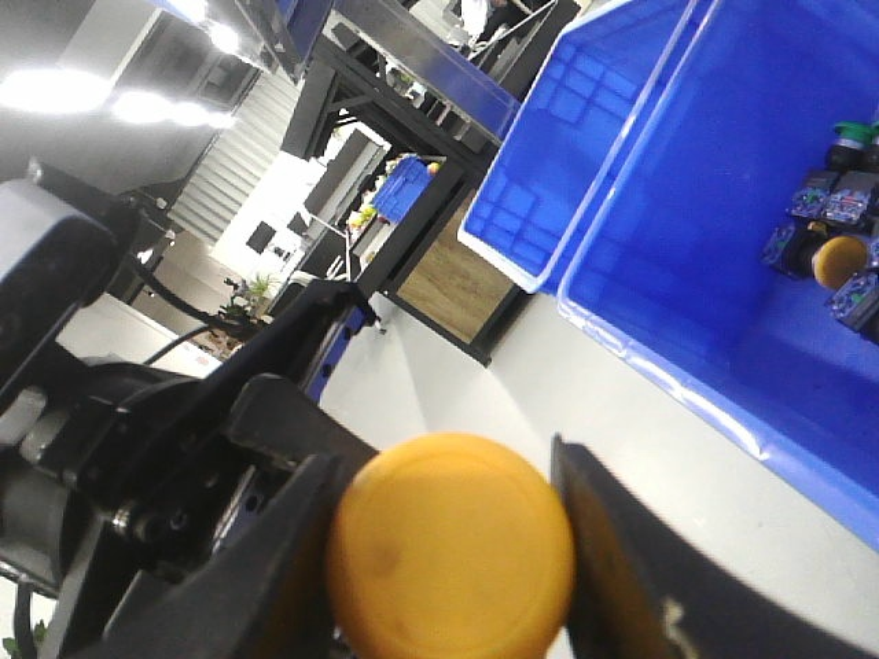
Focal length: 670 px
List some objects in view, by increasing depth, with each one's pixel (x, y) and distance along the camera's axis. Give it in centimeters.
small black bottle: [848, 151]; 50.8 cm
blue plastic bin: [668, 273]; 54.6 cm
blue plastic bin: [602, 76]; 93.3 cm

